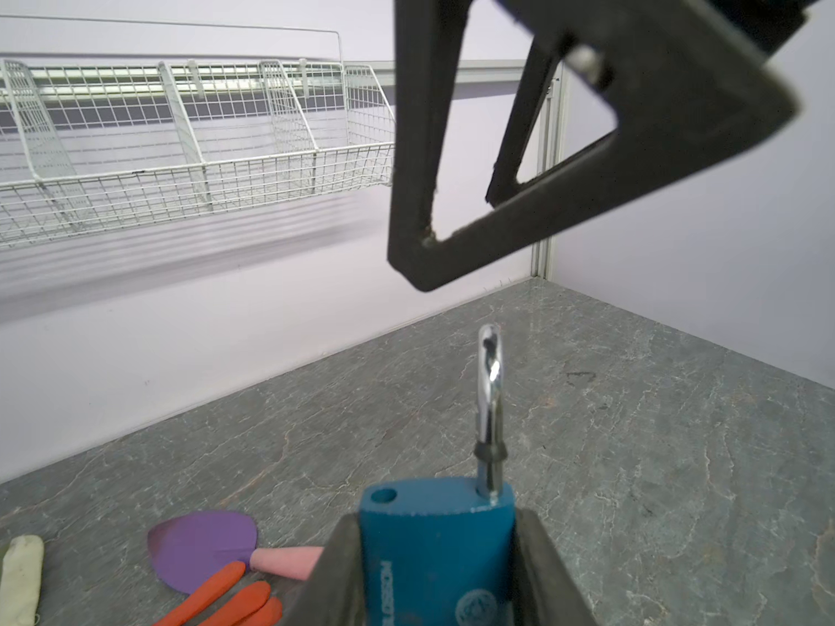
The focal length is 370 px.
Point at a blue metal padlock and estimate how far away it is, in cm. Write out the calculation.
Position in the image: (437, 524)
Opposite edges: (363, 495), (507, 485)
Span in the image = √((507 − 363)² + (495 − 485)²) = 144 px
True span ≈ 3.5 cm
Depth = focal length × true span / span in the image = 370 × 3.5 / 144 = 9.0 cm
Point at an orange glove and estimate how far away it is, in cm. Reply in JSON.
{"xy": [249, 613], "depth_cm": 29.1}
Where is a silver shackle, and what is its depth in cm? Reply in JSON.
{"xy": [492, 452], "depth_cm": 8.8}
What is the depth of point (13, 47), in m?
0.349
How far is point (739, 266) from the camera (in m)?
0.569
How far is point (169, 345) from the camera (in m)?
0.528
